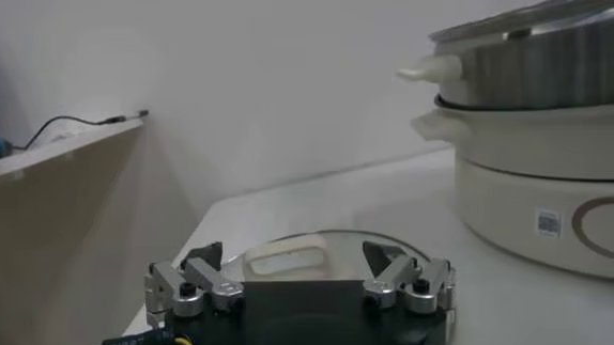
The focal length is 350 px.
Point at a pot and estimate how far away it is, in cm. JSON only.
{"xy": [526, 59], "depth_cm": 25.7}
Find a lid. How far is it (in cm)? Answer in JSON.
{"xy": [588, 1], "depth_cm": 22.1}
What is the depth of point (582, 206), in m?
0.261
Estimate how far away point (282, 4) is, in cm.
63.7
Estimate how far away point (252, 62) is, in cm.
67.2
